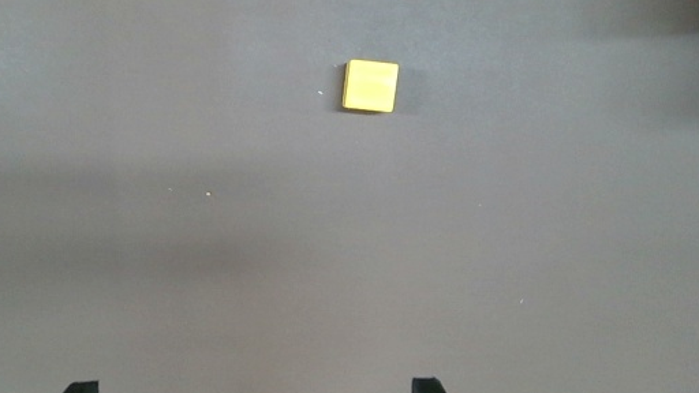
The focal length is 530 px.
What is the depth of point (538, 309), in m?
0.631
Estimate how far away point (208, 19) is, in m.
0.580
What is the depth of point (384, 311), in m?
0.636
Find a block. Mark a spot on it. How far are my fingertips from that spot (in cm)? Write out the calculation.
Where the fingertips would meet: at (256, 389), depth ≈ 16.4 cm
Block: at (369, 88), depth ≈ 54.4 cm
Forward = object depth − fingertip depth = 54.4 − 16.4 = 38.0 cm
Right of the fingertips ≈ 9.1 cm
Down from the fingertips ≈ -17.2 cm
Total distance = √(forward² + right² + down²) = √(38.0² + 9.1² + (-17.2)²) = 42.7 cm
